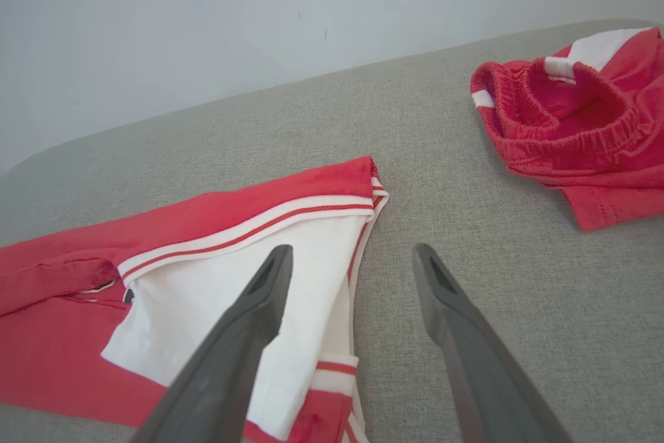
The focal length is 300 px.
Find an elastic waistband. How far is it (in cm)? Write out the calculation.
Position in the image: (583, 117)
Opposite edges: (482, 115), (642, 115)
Span in the image = 642 - 482 = 160 px
Physical span ~ 9.2 cm
Distance from the camera = focal length * physical span / span in the image = 300 * 9.2 / 160 = 17.2 cm
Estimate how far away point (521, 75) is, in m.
0.204
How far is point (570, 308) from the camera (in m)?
0.151
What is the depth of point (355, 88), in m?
0.321
